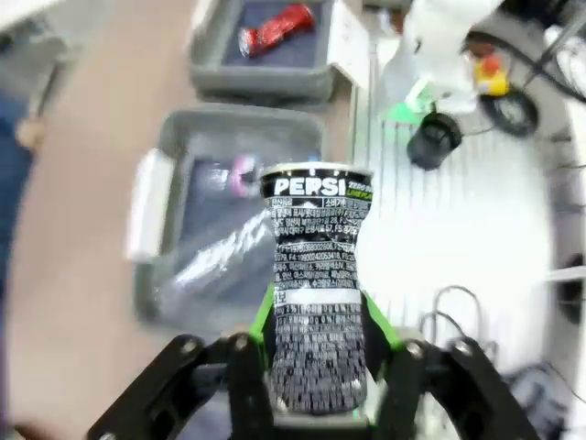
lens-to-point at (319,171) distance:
129 mm
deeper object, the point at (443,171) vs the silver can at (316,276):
The point at (443,171)
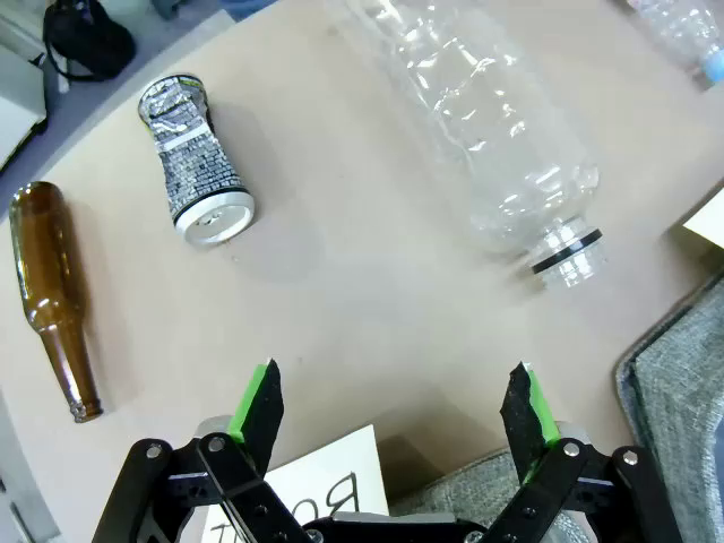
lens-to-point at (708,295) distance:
186 mm
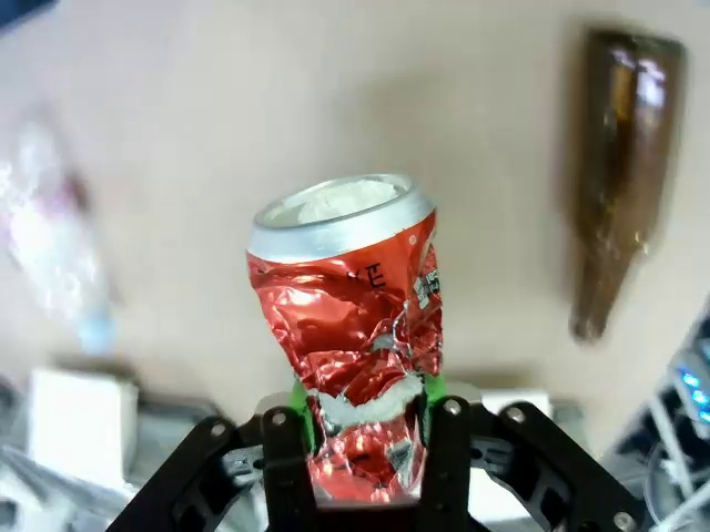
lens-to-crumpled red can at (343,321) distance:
108 mm
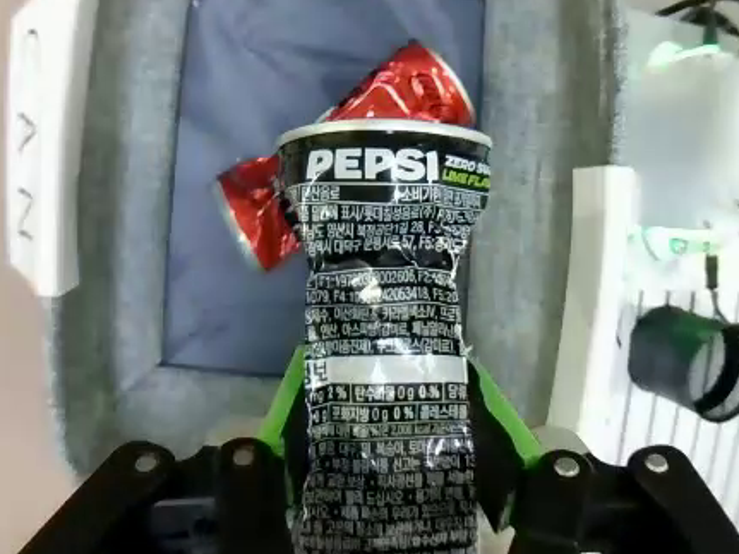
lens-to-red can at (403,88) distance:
272 mm
